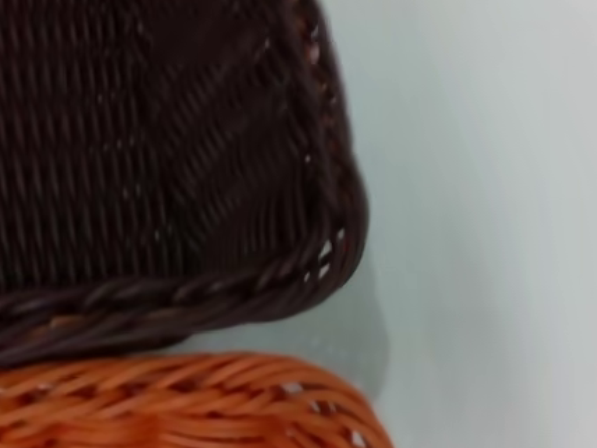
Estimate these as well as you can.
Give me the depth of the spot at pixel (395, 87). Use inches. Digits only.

13.3

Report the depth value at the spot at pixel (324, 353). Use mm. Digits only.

303

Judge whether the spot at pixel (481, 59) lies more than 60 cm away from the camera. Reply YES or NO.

NO

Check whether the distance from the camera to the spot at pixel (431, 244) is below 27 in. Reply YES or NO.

YES

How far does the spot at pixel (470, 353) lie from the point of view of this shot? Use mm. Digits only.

307

